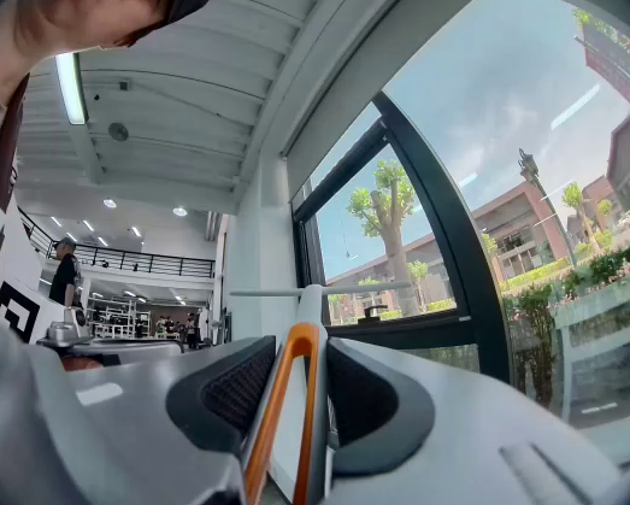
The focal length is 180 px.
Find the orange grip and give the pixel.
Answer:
[268,436]

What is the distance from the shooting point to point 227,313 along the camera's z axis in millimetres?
2184

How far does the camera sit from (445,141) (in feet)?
1.666

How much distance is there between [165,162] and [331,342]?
2.594m

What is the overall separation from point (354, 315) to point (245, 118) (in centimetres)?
190.3

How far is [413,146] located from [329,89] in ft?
3.040

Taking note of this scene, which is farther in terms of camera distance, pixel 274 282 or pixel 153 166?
pixel 153 166

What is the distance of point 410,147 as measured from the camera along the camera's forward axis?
1.882 ft

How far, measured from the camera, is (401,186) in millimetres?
732

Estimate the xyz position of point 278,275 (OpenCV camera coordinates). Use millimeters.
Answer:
(-229, 146, 1137)

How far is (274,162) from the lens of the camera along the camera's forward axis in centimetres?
150.2

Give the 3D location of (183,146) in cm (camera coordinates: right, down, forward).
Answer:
(-141.2, -115.3, 152.1)

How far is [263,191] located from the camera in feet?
4.334

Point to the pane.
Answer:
(502, 187)

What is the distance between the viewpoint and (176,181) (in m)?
1.926

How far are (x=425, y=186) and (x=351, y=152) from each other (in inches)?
18.86

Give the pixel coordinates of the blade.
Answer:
[365, 288]

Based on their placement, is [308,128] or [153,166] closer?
[308,128]

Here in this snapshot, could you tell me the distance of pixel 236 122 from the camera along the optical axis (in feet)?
4.795

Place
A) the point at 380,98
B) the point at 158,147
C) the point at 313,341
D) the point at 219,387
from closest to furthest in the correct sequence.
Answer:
the point at 219,387, the point at 313,341, the point at 380,98, the point at 158,147
